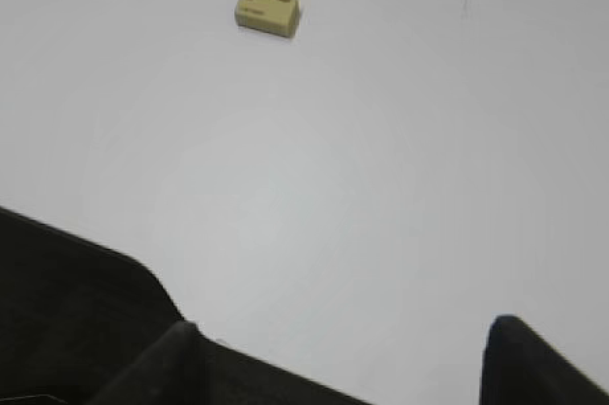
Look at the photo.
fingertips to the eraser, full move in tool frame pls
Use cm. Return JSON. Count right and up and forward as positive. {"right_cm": -4.2, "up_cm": 3.7, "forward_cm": 28.2}
